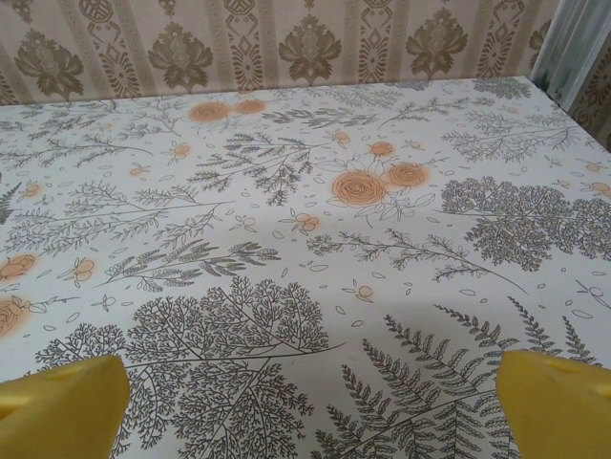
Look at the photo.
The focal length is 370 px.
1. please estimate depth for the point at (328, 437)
16.2 cm.
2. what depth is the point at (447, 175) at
28.7 cm.
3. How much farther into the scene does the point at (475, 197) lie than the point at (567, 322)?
7.2 cm.
